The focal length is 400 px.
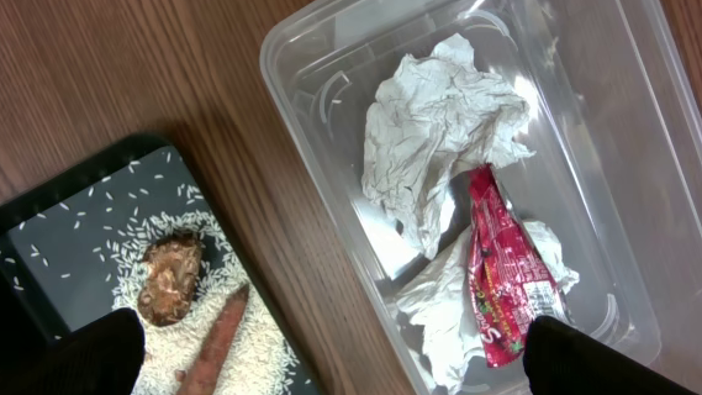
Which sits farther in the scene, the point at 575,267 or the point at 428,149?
the point at 575,267

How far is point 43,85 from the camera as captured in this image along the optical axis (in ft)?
0.904

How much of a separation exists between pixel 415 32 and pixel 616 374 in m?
0.262

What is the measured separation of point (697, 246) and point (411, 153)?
0.173 metres

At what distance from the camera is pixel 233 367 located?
1.015 feet

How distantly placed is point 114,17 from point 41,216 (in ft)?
0.506

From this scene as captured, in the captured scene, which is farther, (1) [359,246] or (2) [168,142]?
(1) [359,246]

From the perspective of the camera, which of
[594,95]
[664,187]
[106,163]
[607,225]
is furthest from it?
[607,225]

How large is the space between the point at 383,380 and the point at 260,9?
0.984 ft

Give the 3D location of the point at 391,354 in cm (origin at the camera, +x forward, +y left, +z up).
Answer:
(32.4, -3.2, -12.6)

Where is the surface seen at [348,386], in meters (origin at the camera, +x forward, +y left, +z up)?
(0.326, 0.002, -0.153)

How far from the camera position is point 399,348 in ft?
1.037

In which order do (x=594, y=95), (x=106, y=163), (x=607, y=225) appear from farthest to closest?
1. (x=607, y=225)
2. (x=594, y=95)
3. (x=106, y=163)

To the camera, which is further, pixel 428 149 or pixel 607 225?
pixel 607 225

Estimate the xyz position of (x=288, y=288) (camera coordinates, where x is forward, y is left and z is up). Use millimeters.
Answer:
(310, 49, -70)

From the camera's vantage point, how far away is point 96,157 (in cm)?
25.0

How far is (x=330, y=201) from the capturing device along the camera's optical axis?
0.293 metres

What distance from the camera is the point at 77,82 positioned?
0.277m

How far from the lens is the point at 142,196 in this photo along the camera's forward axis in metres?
0.288

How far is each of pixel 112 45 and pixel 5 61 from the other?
77 millimetres

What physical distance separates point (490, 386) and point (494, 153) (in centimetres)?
19.1

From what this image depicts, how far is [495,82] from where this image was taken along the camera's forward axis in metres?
0.282

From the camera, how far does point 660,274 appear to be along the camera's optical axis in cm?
29.9
